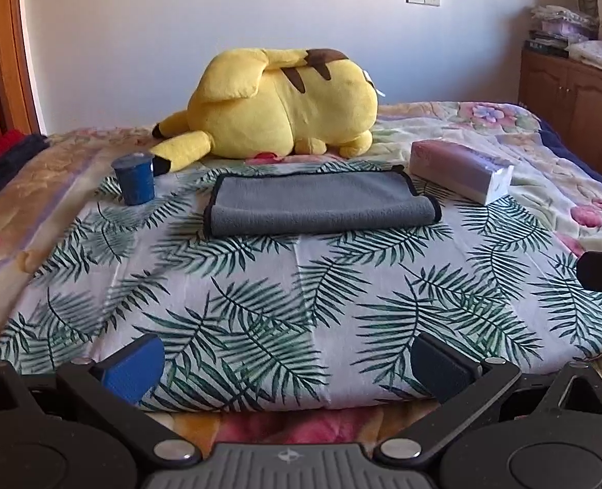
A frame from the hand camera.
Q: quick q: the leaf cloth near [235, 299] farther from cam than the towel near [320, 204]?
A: no
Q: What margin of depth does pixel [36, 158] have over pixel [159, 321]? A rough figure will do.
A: 0.35 m.
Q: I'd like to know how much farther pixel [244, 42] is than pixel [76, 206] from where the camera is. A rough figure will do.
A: Estimated 0.96 m.
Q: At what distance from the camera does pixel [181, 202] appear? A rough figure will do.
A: The depth is 0.54 m.
